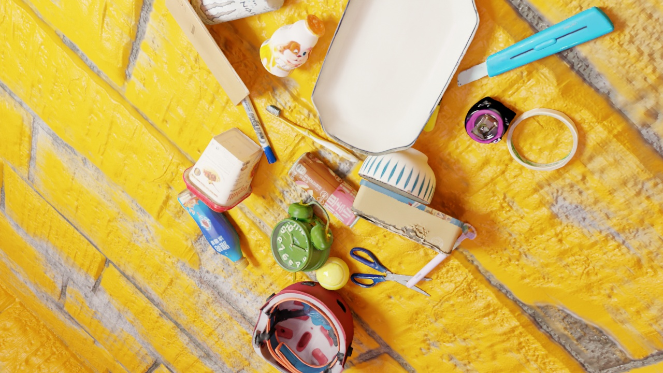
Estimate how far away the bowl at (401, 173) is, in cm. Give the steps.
Edges: (364, 160), (434, 190)
True size ≈ 11.5 cm
Size in the image = √((434 − 364)² + (190 − 160)²) = 76 px
Focal length ≈ 480 px
Distance = focal length × true size / size in the image = 480 × 11.5 / 76 = 72.6 cm
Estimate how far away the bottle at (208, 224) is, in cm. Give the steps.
Edges: (188, 189), (245, 267)
True size ≈ 21.4 cm
Size in the image = √((245 − 188)² + (267 − 189)²) = 97 px
Distance = focal length × true size / size in the image = 480 × 21.4 / 97 = 105.9 cm
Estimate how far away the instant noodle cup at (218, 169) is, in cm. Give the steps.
Edges: (254, 141), (203, 202)
True size ≈ 15.1 cm
Size in the image = √((254 − 203)² + (202 − 141)²) = 80 px
Distance = focal length × true size / size in the image = 480 × 15.1 / 80 = 90.6 cm
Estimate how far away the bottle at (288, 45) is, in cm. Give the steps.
Edges: (266, 70), (320, 19)
True size ≈ 11.0 cm
Size in the image = √((320 − 266)² + (70 − 19)²) = 74 px
Distance = focal length × true size / size in the image = 480 × 11.0 / 74 = 71.4 cm
